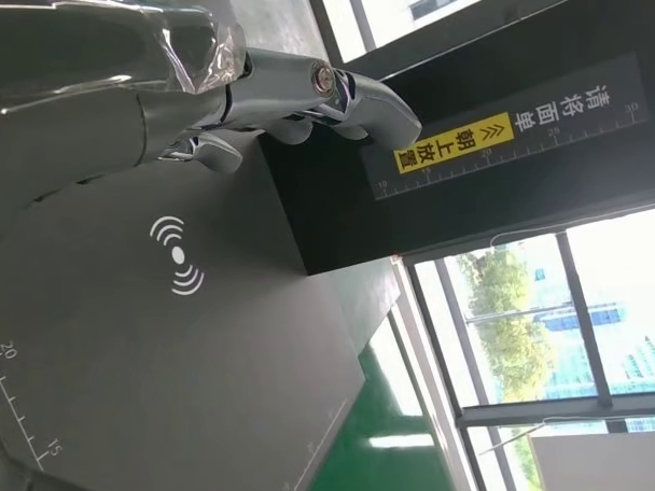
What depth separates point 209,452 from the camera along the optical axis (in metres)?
0.27

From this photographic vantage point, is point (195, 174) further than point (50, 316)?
Yes

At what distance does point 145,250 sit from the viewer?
0.26 meters

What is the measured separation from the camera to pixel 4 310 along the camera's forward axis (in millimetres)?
175

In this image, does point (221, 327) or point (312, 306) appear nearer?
point (221, 327)

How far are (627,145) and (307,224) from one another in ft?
0.85

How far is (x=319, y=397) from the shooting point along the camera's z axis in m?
0.44

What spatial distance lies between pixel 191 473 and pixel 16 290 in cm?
13.9

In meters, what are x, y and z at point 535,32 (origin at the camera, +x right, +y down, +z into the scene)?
(0.145, -0.149, 0.333)

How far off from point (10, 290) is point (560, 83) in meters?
0.36

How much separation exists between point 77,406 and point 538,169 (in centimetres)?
33.7

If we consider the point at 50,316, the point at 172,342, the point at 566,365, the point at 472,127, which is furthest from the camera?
the point at 566,365

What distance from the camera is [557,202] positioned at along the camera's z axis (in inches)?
14.16

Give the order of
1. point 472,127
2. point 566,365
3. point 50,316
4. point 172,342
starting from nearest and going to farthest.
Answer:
point 50,316 < point 172,342 < point 472,127 < point 566,365

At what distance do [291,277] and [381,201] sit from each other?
0.11m

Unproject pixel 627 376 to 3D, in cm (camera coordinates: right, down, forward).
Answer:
(194.2, 85.1, 313.2)

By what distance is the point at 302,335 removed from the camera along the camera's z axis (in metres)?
0.43

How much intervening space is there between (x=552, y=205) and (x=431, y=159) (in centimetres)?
9.6

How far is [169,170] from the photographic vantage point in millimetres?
304

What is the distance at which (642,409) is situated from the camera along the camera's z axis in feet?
10.34

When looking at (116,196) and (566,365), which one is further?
(566,365)

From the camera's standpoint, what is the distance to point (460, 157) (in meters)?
0.38

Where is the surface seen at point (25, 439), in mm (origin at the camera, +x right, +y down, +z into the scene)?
(-117, 75, 170)
